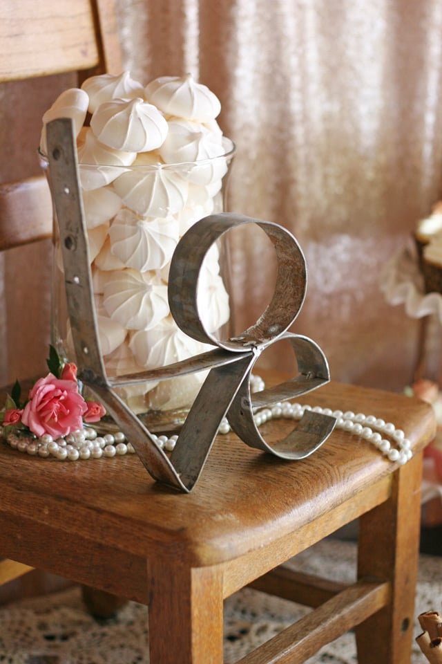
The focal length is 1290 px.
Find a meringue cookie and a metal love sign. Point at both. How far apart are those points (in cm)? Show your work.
Meringue cookie: pixel (129, 125), depth ~ 106.8 cm
Metal love sign: pixel (188, 317), depth ~ 100.9 cm
Difference in the image plane ~ 16.7 cm
Depth difference = 106.8 - 100.9 = 5.9 cm
Distance = sqrt(difference in the image plane**2 + depth difference**2) = sqrt(16.7**2 + 5.9**2) = 17.7 cm
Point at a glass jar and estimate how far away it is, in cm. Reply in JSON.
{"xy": [141, 274], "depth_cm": 111.0}
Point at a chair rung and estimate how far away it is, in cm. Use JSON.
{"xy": [298, 586], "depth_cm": 138.6}
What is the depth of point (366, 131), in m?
1.854
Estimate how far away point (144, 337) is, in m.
1.116
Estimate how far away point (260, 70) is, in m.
1.649
